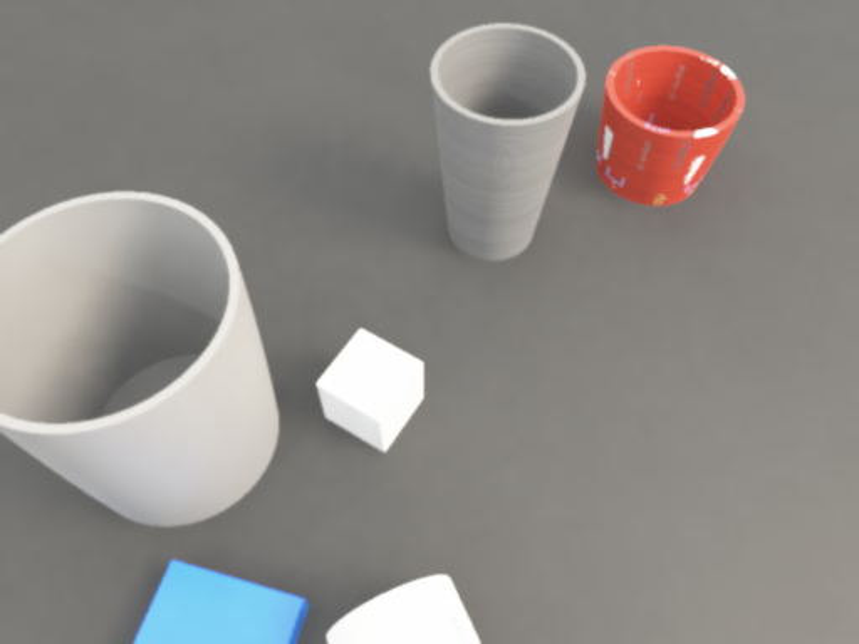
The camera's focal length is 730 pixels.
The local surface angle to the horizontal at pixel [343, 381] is 0°.
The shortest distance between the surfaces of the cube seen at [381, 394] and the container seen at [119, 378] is 2 centimeters.
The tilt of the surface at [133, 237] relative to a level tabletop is 88°.
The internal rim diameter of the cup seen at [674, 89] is 6 centimeters.
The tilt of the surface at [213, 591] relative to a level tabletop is 0°.
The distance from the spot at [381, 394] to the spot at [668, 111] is 25 centimeters.
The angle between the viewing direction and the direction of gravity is 33°.
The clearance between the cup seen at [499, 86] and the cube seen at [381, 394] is 8 centimeters.
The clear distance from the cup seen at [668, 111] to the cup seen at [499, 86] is 4 centimeters.
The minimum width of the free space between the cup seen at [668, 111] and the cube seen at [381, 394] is 17 centimeters.
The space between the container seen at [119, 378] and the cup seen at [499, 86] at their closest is 11 centimeters.
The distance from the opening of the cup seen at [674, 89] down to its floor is 5 centimeters.
